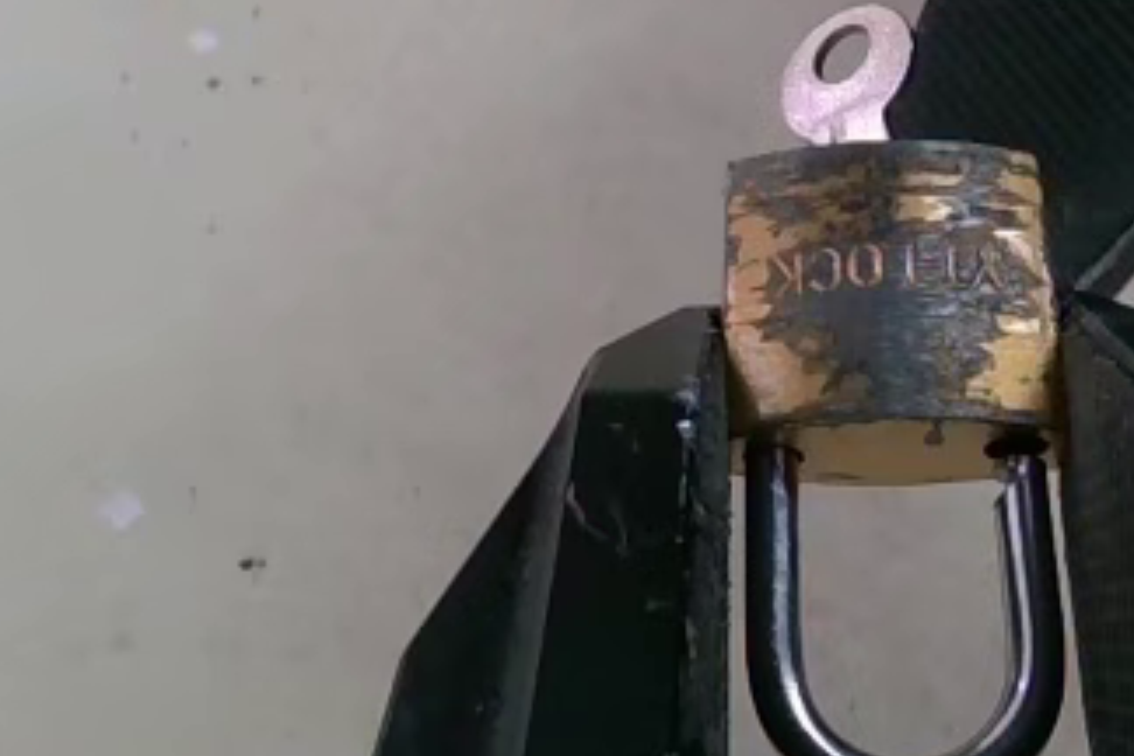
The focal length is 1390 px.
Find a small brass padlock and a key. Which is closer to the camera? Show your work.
Small brass padlock: at (894, 323), depth ≈ 9.3 cm
Key: at (845, 71), depth ≈ 12.0 cm
Comparison: 9.3 < 12.0
Closer: small brass padlock
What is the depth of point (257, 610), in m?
0.168
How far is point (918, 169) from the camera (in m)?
0.098
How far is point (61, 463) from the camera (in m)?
0.179
